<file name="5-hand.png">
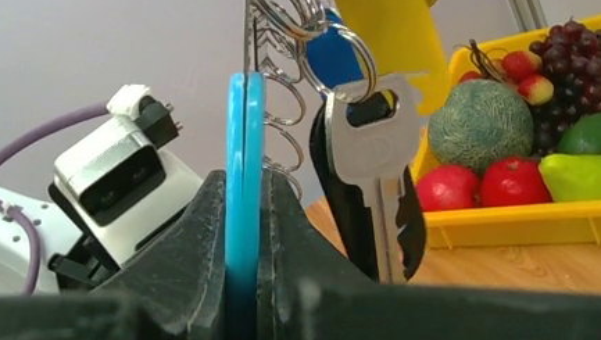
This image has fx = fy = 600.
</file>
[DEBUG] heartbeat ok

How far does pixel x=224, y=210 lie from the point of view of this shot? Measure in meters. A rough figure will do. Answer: 0.11
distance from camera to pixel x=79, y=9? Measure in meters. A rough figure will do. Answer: 0.74
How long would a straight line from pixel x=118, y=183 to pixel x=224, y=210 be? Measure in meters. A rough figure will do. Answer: 0.17
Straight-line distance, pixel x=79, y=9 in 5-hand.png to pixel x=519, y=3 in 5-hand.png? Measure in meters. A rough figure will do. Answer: 0.68
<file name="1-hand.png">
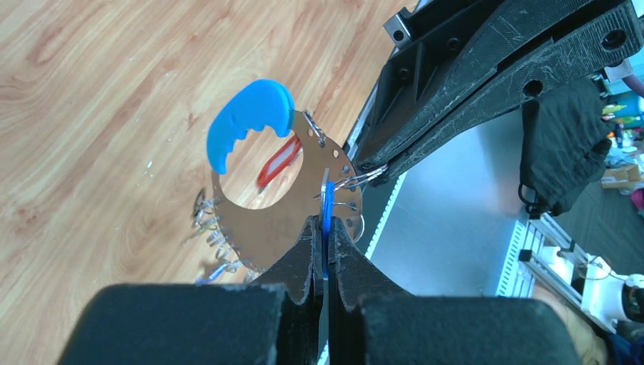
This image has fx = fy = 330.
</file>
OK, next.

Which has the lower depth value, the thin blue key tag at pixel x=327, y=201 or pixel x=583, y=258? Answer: thin blue key tag at pixel x=327, y=201
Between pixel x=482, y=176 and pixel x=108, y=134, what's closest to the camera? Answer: pixel x=108, y=134
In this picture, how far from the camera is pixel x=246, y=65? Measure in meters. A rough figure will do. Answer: 0.46
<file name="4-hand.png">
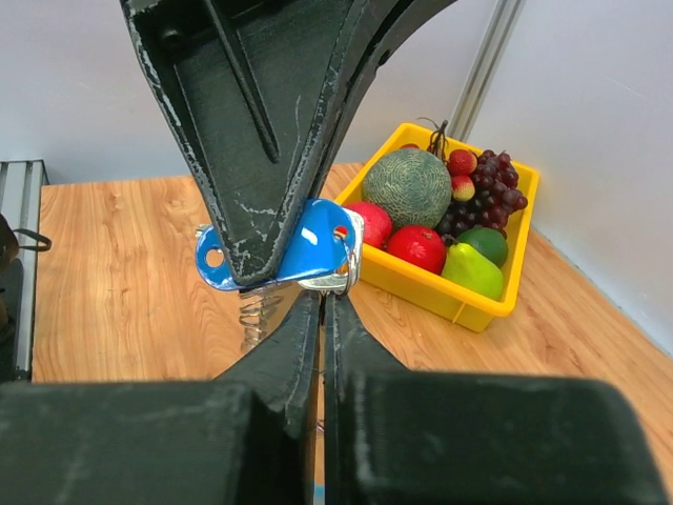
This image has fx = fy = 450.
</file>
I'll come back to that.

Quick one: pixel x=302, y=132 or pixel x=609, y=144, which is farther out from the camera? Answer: pixel x=609, y=144
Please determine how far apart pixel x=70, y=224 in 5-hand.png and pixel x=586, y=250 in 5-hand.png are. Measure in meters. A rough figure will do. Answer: 0.49
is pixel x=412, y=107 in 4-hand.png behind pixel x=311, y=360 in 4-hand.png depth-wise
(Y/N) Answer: Y.
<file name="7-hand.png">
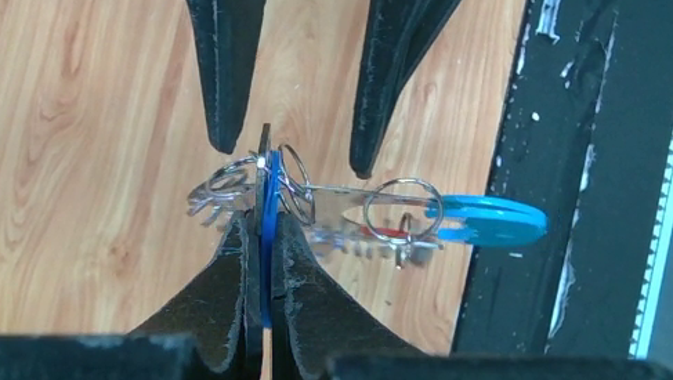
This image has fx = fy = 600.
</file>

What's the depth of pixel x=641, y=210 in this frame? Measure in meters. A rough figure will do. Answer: 0.46
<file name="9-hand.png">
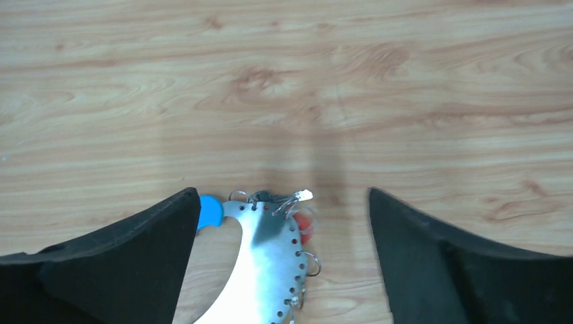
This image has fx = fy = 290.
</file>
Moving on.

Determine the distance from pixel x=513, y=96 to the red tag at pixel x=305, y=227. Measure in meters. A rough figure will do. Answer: 0.21
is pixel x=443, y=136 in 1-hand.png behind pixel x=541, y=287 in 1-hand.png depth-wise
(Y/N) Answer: N.
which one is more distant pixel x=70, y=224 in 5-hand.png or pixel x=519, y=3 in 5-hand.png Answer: pixel x=519, y=3 in 5-hand.png
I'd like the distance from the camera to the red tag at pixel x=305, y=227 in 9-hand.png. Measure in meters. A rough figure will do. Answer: 0.23
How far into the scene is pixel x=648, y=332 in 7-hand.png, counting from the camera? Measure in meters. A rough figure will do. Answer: 0.46
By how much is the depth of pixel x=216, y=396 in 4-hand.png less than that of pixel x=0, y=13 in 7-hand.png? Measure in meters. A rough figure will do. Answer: 0.47
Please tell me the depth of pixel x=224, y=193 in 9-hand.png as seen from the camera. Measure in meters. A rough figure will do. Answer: 0.24
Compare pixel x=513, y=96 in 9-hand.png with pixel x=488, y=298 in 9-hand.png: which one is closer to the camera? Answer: pixel x=488, y=298 in 9-hand.png
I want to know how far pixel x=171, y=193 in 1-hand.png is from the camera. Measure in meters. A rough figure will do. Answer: 0.40
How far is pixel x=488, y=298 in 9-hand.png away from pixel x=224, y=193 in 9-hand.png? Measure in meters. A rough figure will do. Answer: 0.20
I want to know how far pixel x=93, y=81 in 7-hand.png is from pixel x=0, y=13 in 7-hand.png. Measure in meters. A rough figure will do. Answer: 0.11
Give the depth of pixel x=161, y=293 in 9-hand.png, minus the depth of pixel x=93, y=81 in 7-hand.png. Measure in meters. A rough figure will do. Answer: -0.39
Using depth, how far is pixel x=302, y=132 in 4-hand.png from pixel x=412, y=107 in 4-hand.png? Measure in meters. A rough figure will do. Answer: 0.76
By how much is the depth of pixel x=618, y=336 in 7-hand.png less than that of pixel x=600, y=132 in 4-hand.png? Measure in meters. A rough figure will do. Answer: 0.20
